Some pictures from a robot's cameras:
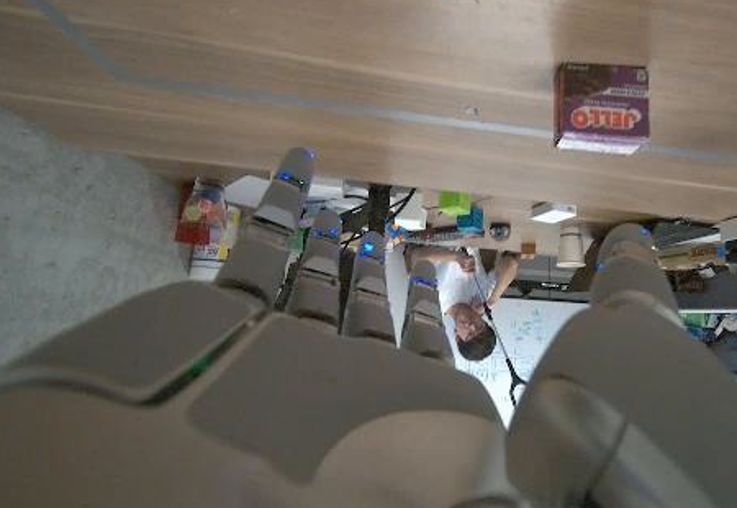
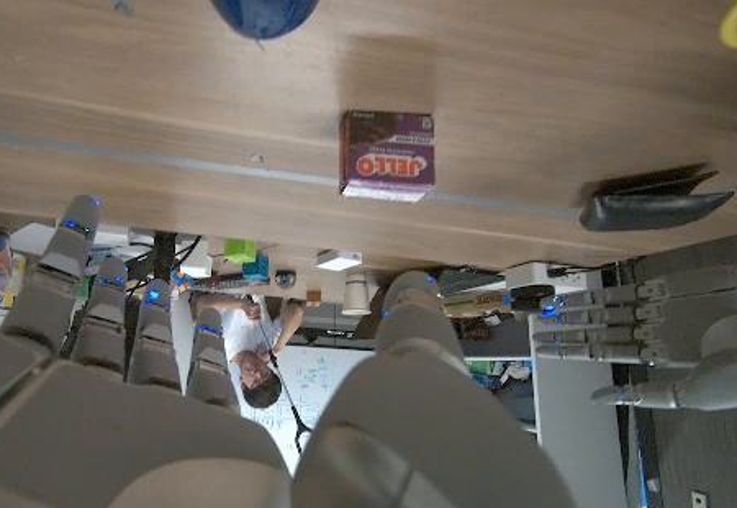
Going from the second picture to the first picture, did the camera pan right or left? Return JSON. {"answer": "left"}
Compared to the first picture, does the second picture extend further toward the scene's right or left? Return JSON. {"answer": "right"}
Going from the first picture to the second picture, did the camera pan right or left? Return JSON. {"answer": "right"}
